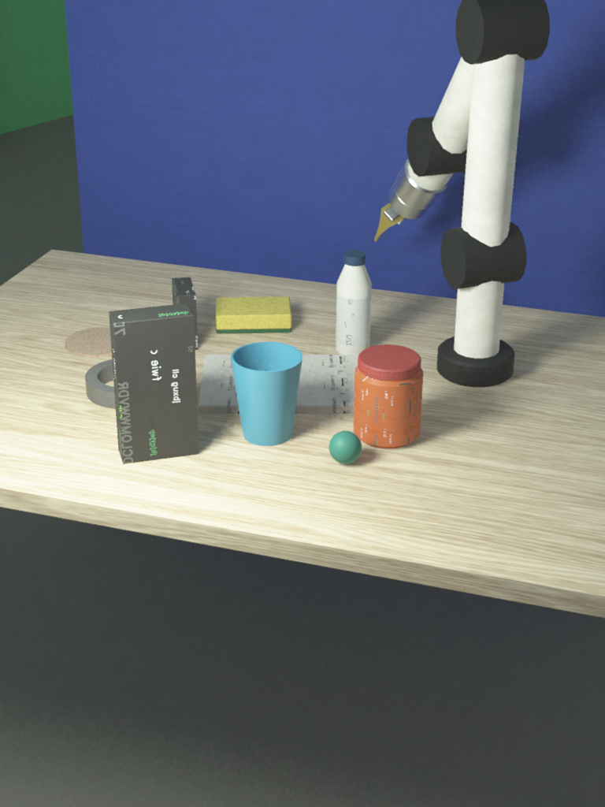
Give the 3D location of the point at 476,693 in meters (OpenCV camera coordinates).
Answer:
(0.284, 0.473, 2.123)

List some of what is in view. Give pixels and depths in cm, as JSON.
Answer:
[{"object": "cup", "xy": [266, 390], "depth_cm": 156.6}, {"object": "box", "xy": [154, 382], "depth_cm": 153.3}]

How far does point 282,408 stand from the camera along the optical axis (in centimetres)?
158.7

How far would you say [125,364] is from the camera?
1512 mm

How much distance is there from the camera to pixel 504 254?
1.692 metres

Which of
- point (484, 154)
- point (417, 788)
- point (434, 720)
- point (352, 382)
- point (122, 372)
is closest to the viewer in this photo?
point (122, 372)

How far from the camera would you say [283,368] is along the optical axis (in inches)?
64.23

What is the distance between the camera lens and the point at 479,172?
1.646 metres

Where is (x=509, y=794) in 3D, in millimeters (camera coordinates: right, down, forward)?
(305, 577, 1921)

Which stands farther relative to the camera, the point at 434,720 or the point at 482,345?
the point at 434,720

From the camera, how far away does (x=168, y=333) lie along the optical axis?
4.954 ft

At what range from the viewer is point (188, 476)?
1.546 metres

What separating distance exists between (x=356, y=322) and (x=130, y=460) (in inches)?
16.64

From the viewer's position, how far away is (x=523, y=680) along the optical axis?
2154 mm

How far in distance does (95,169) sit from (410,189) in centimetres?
66.8

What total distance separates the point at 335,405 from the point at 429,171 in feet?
1.208

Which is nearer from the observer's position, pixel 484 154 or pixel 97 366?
pixel 484 154

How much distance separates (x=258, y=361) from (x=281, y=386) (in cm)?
7.9
